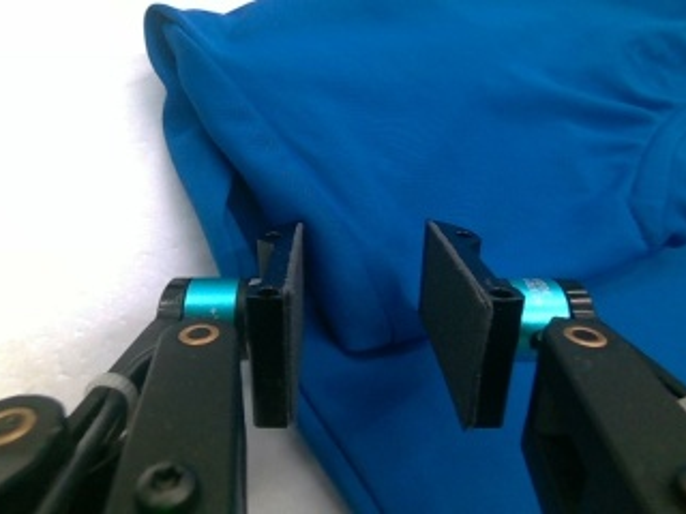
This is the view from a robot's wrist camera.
- What's nearer the camera in this picture, the point at (397,264) or the blue shirt at (468,129)? Answer in a sentence.
- Looking at the point at (397,264) and the blue shirt at (468,129), the camera sits closer to the point at (397,264).
- If I'm looking through this camera, how far away is the point at (331,333)? Answer in a sentence.
- Seen from the camera, the point at (331,333) lies at a depth of 13.2cm.
- In this picture, how far from the camera is the point at (58,467)? Tell me briefly.
- The point at (58,467) sits 5.1cm from the camera.
